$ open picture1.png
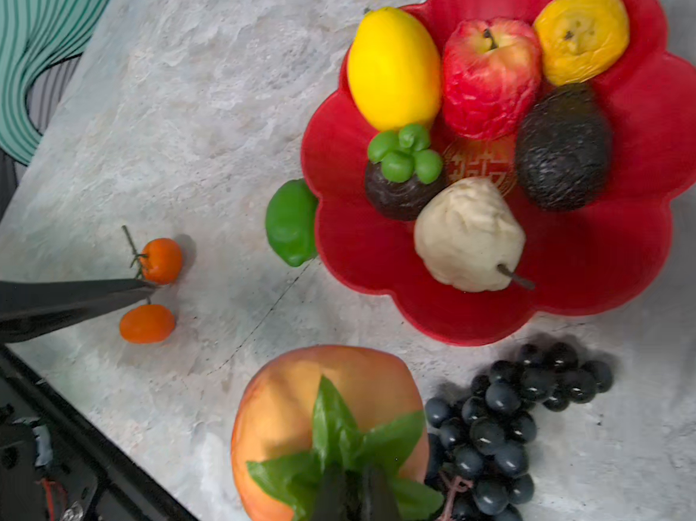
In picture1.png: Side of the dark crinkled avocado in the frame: right.
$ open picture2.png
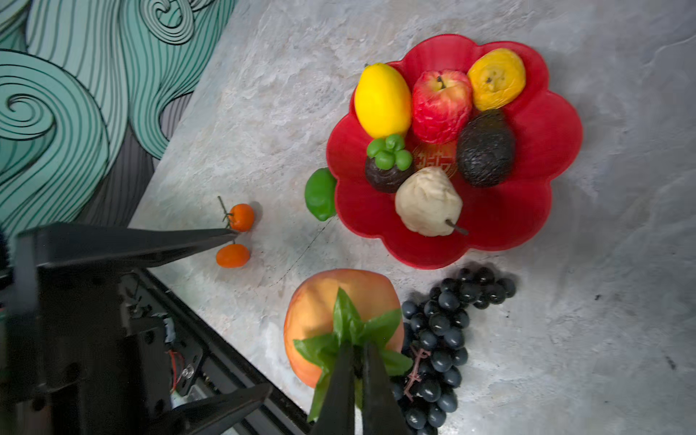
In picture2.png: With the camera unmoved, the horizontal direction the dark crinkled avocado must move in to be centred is left.
